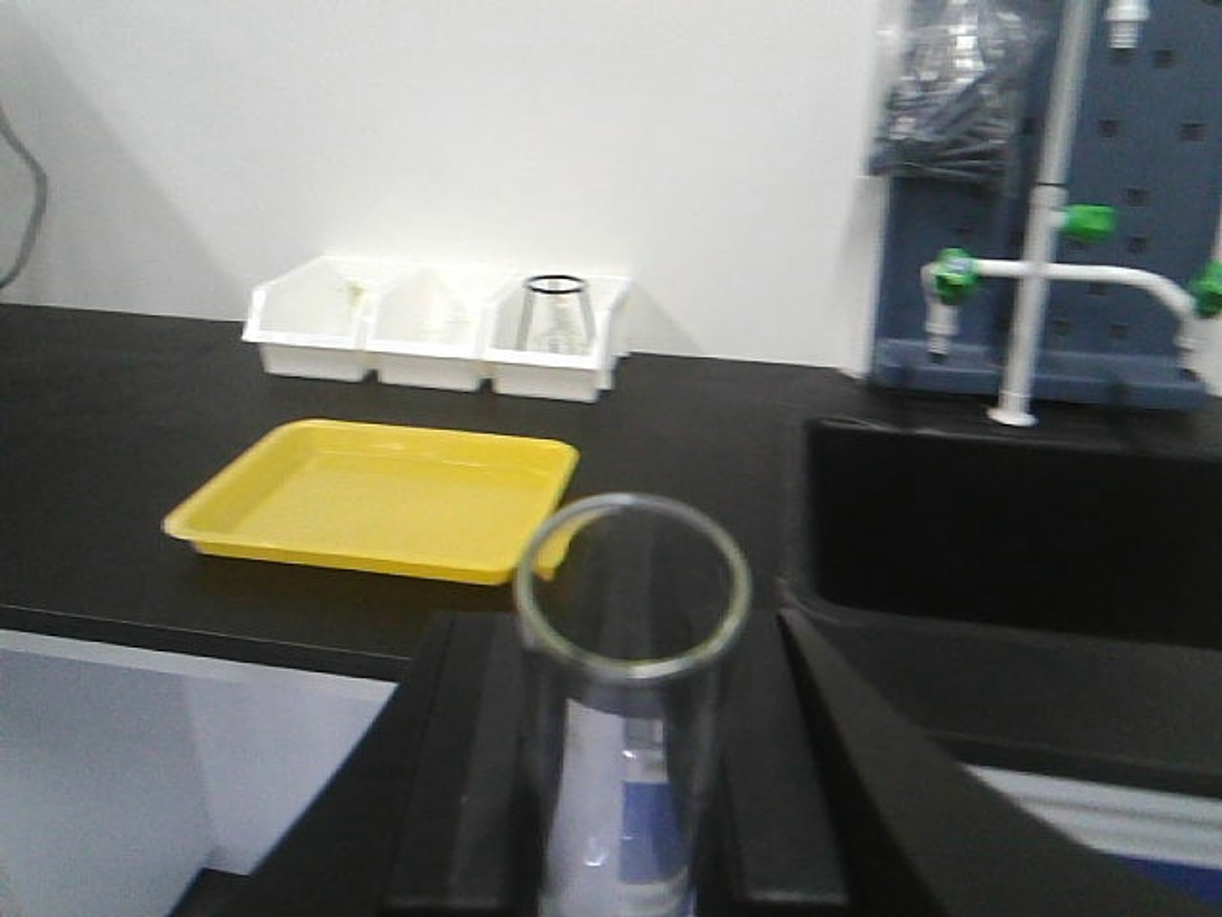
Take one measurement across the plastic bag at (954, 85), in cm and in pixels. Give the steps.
Actual size ≈ 14.2 cm
Endpoints: (901, 72), (1021, 102)
Size in pixels = √((1021 - 901)² + (102 - 72)²) = 124 px
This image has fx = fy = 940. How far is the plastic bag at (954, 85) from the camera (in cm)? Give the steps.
Distance = focal length × actual size / size in pixels = 940 × 14.2 / 124 = 107.6 cm
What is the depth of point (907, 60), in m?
1.126
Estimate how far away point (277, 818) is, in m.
1.413
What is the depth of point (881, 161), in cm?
114.1
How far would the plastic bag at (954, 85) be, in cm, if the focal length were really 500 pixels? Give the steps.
Distance = focal length × actual size / size in pixels = 500 × 14.2 / 124 = 57.3 cm
